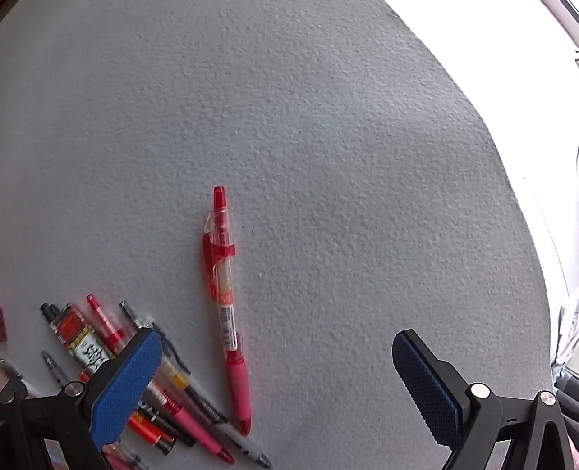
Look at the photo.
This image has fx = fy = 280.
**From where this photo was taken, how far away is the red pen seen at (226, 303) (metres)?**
0.135 m

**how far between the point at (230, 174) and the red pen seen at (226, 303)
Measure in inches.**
2.6 in

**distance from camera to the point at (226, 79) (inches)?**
5.3 in

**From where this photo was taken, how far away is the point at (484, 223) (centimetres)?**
13.6 cm

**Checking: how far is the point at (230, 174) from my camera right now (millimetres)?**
138 mm

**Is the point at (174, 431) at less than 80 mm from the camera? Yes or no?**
No

